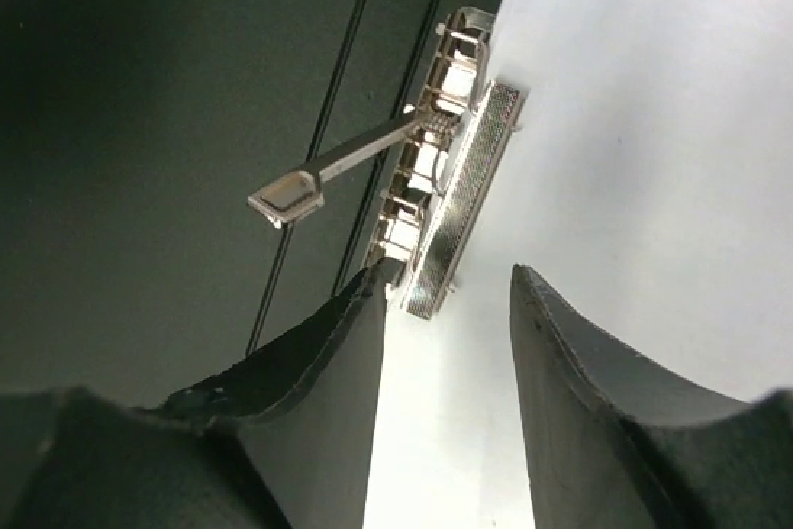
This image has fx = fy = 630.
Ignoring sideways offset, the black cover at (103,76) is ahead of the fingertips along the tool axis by 7.6 centimeters.
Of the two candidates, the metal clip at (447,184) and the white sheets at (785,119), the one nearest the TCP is the metal clip.
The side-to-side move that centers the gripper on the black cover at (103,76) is 10.9 centimeters to the left.
